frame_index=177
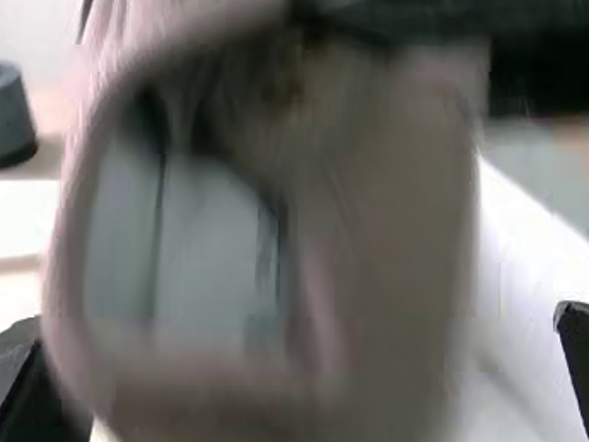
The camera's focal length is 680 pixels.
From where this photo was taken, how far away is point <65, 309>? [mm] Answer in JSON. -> {"result_mm": 67}
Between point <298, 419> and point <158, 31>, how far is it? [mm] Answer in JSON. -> {"result_mm": 49}
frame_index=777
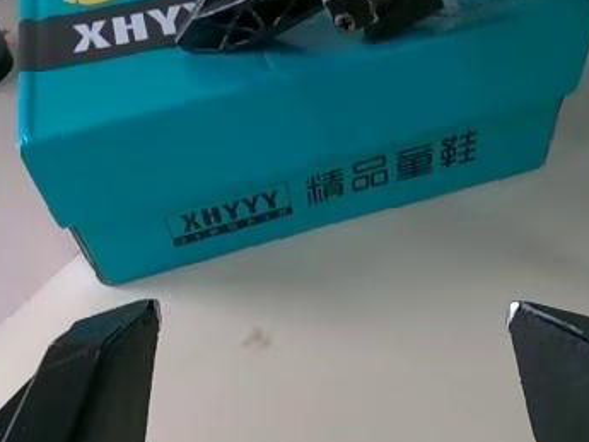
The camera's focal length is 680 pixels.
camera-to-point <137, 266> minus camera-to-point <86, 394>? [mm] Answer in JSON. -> {"result_mm": 238}
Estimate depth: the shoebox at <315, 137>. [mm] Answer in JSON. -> {"result_mm": 281}
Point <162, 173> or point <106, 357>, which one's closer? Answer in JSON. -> {"result": "point <106, 357>"}
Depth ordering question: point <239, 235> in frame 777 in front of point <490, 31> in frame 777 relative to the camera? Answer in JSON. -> {"result": false}
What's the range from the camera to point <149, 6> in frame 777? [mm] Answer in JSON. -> {"result_mm": 305}
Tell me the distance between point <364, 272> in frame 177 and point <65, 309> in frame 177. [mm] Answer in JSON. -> {"result_mm": 38}
